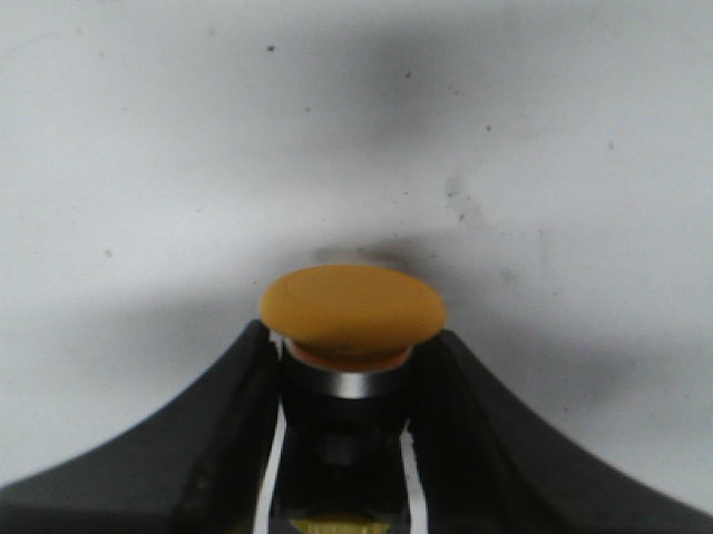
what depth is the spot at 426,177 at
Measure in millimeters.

135 millimeters.

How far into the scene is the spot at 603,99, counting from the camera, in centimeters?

13.0 centimeters.

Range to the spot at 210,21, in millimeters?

127 millimeters.

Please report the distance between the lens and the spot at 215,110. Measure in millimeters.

131 millimeters.

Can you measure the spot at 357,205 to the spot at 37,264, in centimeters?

8.3 centimeters.

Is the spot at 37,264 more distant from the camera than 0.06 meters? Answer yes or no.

Yes.

